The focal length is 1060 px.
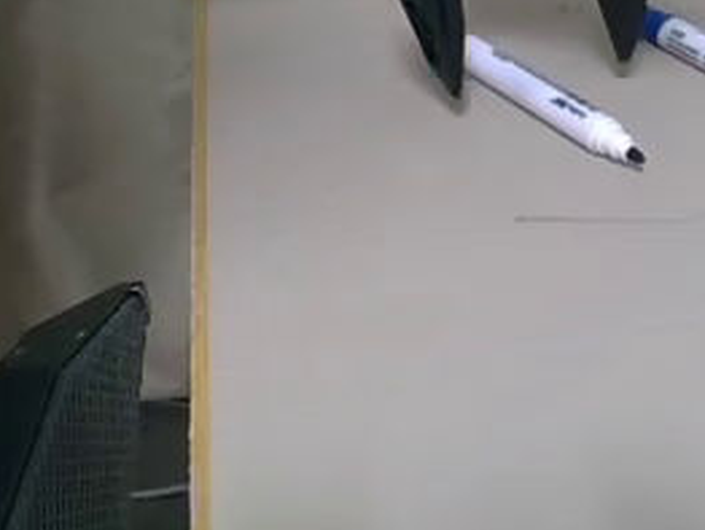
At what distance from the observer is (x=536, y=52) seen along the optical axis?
17.82 inches

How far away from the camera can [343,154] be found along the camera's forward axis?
0.381m

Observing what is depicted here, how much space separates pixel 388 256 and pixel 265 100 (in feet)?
0.412

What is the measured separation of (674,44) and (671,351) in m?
0.206

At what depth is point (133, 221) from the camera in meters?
1.357

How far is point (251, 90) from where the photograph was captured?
0.430m

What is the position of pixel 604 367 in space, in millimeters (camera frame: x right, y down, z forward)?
(66, 27, 276)

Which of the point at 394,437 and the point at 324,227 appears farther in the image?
the point at 324,227

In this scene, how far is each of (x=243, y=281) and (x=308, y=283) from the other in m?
0.020

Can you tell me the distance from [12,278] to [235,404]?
1166 millimetres

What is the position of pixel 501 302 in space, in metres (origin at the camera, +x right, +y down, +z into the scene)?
(0.043, 0.011, 0.302)

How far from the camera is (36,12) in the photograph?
47.22 inches

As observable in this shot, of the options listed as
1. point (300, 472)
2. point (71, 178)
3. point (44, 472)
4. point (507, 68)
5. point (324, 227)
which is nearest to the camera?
point (44, 472)

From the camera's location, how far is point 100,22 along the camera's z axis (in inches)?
47.91

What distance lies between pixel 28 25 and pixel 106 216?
26.0 centimetres

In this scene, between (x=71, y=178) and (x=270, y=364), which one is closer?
(x=270, y=364)

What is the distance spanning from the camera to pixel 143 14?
1220 mm

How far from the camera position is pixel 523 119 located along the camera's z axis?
1.315 feet

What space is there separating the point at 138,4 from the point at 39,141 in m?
0.212

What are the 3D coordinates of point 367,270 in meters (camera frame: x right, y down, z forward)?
(0.005, 0.002, 0.318)

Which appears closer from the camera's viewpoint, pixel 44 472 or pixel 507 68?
pixel 44 472

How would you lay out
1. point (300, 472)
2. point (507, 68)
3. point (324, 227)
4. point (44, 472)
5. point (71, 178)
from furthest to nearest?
point (71, 178), point (507, 68), point (324, 227), point (300, 472), point (44, 472)

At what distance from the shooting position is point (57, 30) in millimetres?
1215
